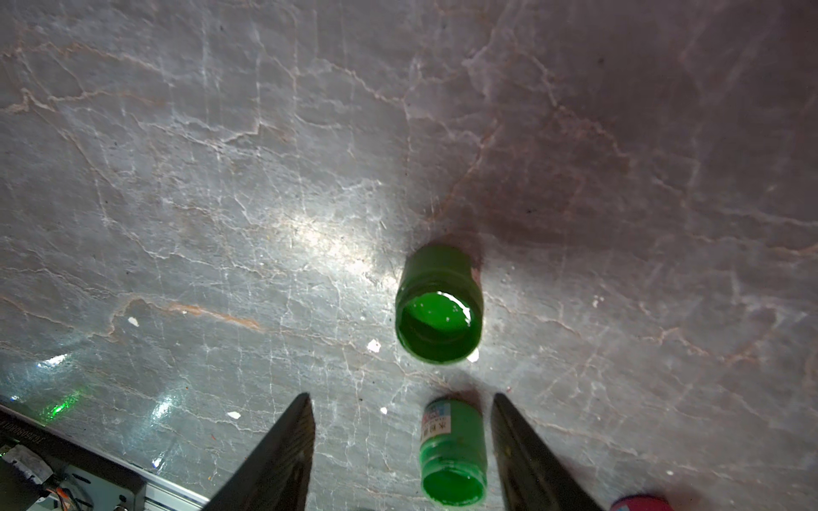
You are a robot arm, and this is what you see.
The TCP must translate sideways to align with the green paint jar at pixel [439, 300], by 1.1 centimetres right.
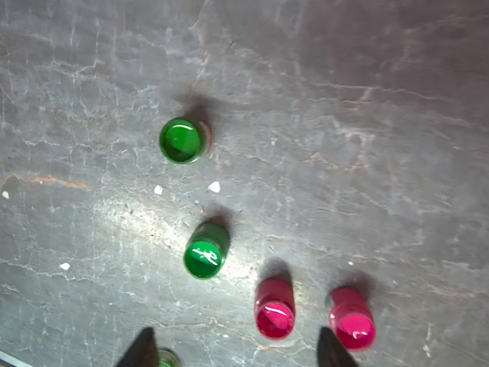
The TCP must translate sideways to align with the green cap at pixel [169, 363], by 6.5 centimetres left.
